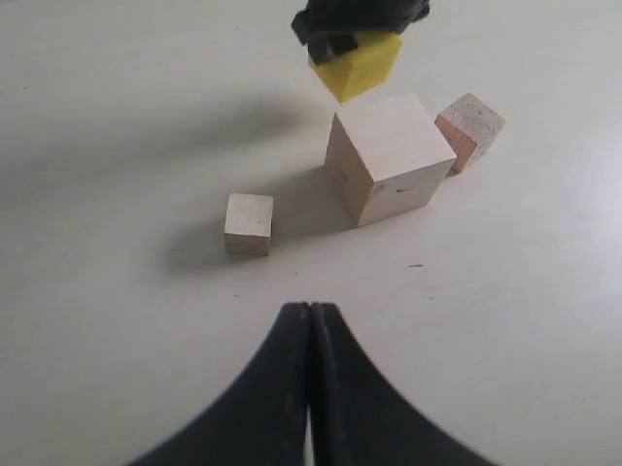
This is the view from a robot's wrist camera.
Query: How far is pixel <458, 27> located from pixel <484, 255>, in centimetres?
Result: about 32.3 centimetres
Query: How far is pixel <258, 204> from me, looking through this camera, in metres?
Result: about 0.408 metres
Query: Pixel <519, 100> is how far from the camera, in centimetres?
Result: about 55.7 centimetres
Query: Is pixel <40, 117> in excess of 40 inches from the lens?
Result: nope
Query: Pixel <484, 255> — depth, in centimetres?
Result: about 44.8 centimetres
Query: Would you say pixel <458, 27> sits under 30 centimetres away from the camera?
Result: nope
